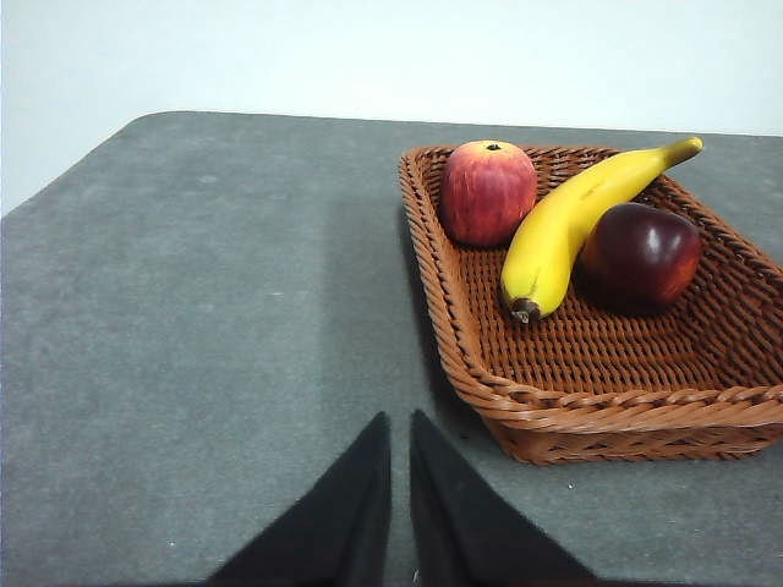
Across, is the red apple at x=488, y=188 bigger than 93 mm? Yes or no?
no
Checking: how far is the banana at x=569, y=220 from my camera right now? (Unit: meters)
It's roughly 0.368 m from the lens.
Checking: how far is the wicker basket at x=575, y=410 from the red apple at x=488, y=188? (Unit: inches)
roughly 8.0 in
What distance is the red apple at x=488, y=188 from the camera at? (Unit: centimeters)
37.7 cm from the camera.
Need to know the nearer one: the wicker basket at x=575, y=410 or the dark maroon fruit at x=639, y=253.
The wicker basket.
